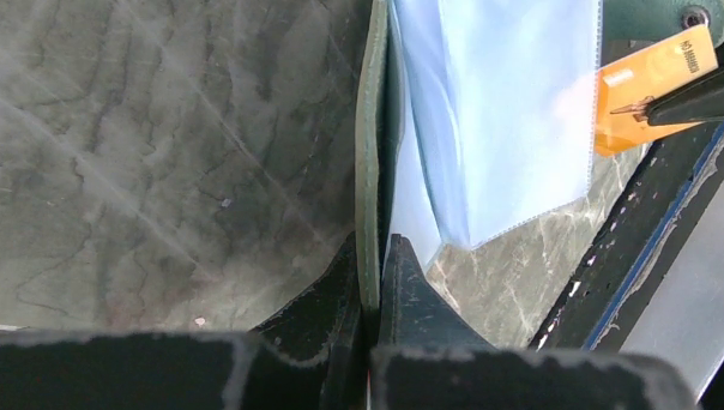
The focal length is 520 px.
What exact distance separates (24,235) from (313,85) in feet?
0.238

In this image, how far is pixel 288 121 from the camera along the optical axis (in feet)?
0.450

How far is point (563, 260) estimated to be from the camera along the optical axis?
0.262 m

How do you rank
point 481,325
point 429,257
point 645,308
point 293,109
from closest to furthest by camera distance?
point 293,109, point 429,257, point 481,325, point 645,308

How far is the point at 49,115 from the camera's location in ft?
0.350

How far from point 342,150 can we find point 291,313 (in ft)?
0.231

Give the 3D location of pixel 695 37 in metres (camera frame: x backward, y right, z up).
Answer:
(-0.153, 0.106, 0.053)

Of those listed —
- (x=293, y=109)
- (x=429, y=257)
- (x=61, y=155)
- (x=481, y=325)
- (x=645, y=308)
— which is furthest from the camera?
(x=645, y=308)

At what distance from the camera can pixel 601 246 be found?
0.920ft

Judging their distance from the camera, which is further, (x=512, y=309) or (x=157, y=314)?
(x=512, y=309)

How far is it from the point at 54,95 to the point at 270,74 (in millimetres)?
45

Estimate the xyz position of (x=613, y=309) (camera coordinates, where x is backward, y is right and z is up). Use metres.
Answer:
(-0.322, 0.161, -0.067)

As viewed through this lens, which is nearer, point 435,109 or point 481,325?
point 435,109

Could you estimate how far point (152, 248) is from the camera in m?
0.132

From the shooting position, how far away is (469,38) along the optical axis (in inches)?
5.15

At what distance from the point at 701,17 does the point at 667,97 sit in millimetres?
29

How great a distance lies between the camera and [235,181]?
0.447 ft

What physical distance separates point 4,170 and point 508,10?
0.119 metres

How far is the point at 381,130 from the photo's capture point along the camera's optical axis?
0.142m

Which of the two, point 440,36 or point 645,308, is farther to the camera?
point 645,308

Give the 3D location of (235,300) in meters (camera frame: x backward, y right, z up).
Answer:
(-0.153, -0.036, -0.027)

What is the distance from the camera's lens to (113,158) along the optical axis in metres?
0.117

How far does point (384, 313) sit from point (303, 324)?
14mm
